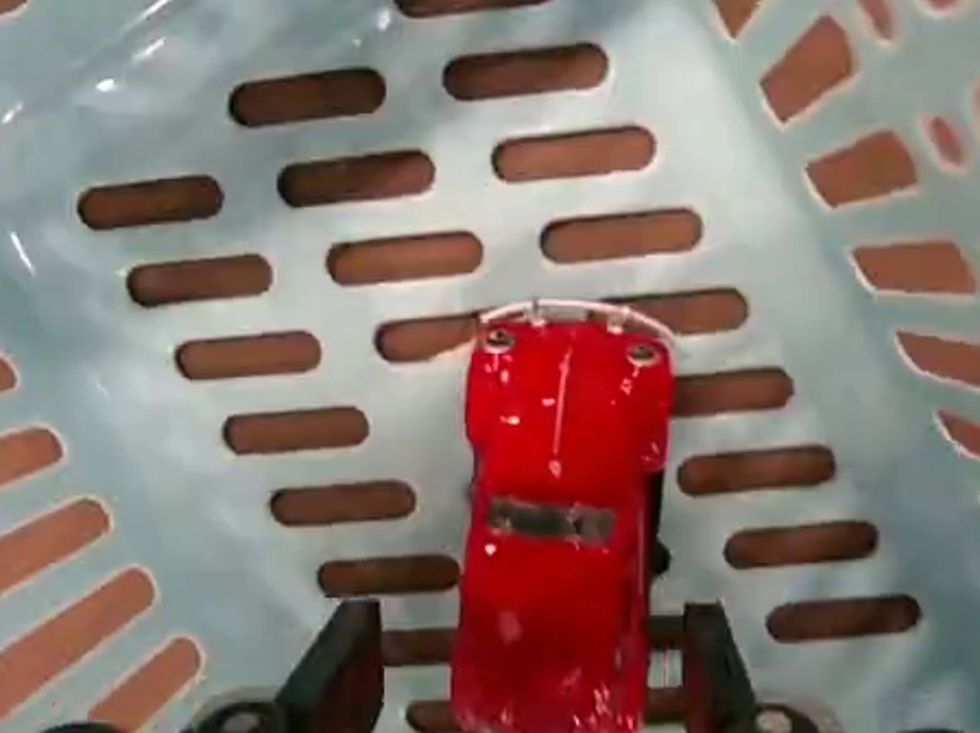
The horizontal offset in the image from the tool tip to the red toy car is 0.4 cm right.
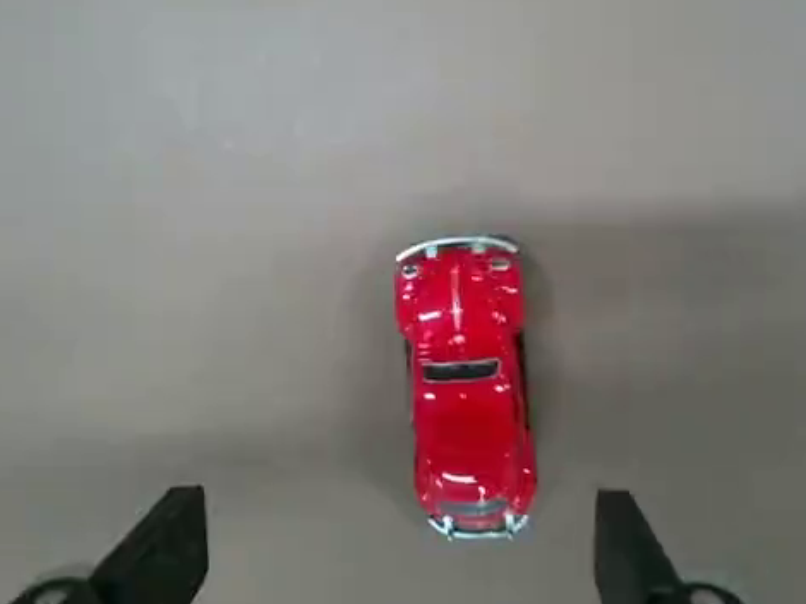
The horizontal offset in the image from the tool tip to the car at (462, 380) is 1.4 cm right.
